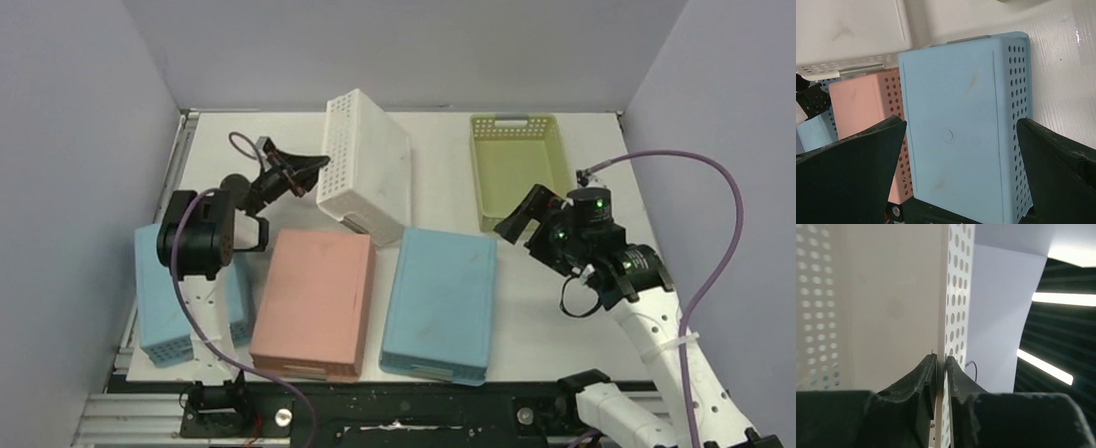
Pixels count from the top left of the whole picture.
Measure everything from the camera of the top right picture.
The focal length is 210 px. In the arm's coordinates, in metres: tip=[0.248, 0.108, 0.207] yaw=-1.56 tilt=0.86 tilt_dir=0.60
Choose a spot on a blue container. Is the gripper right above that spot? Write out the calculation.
Blue container: pixel (959, 134)
Where the gripper would land: (1033, 87)
Gap right in the image ≈ -0.078 m
Gap up in the image ≈ -0.065 m
Image right, in the arm's axes = (cos(yaw), sin(yaw)) = (cos(-1.56), sin(-1.56)) = (0.011, -1.000)
Image up, in the arm's axes = (-sin(yaw), cos(yaw)) = (1.000, 0.011)
Move = gap right × image right + gap up × image up = -0.078 × (0.011, -1.000) + (-0.065) × (1.000, 0.011) = (-0.066, 0.077) m
Target = tip + move = (0.248, 0.108) + (-0.066, 0.077) = (0.182, 0.185) m
Distance to move = √((-0.066)² + 0.077²) = 0.101 m
Lined up (within 0.02 m)? 0.101 ≥ 0.02, so no
